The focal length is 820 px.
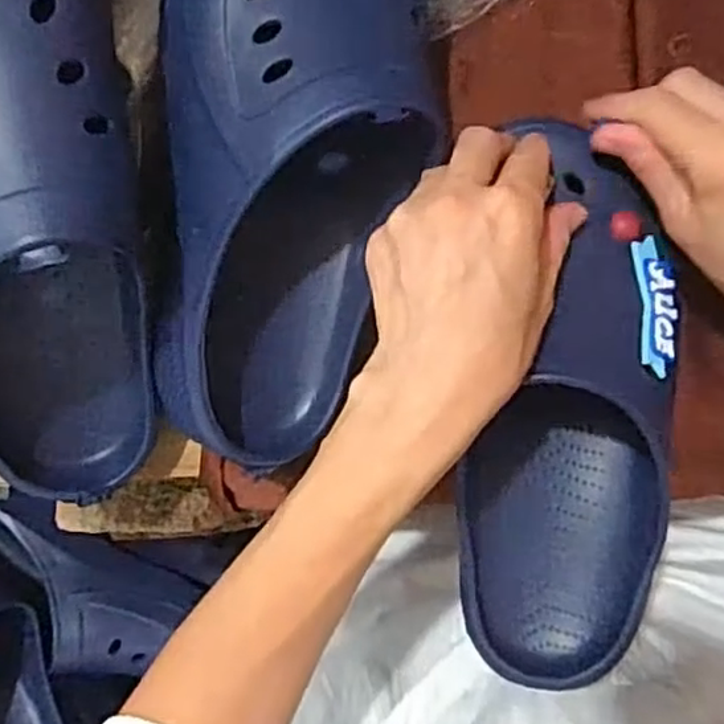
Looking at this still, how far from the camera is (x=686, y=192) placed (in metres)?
0.351

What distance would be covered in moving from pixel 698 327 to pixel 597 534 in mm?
118

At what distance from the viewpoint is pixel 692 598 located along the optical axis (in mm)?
496

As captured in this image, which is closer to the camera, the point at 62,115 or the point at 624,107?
the point at 62,115

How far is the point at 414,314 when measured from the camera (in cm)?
30.9

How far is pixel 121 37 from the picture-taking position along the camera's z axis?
0.374m

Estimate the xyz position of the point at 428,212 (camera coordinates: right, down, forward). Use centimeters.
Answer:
(2.5, -5.7, 31.1)

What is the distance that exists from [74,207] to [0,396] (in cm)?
12.0

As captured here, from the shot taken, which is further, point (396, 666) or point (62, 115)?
point (396, 666)

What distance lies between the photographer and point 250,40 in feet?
1.136

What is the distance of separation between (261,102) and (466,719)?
32.2 cm

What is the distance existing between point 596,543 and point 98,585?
1.416 feet

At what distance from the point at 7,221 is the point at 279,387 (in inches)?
6.05

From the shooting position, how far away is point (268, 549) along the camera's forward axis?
32.4 centimetres

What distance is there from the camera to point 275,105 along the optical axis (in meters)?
0.336

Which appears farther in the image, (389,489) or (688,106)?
(688,106)

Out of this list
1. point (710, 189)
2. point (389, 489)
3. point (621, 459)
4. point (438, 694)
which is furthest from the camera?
point (438, 694)

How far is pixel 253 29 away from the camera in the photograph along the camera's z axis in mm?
346

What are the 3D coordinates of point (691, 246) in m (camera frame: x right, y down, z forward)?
(0.144, -0.051, 0.360)

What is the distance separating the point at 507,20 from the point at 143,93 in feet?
0.665

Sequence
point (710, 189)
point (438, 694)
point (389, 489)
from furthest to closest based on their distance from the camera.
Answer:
point (438, 694) > point (710, 189) > point (389, 489)

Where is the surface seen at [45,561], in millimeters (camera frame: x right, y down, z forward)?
(-253, 159, 655)

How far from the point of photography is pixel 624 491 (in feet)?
1.287
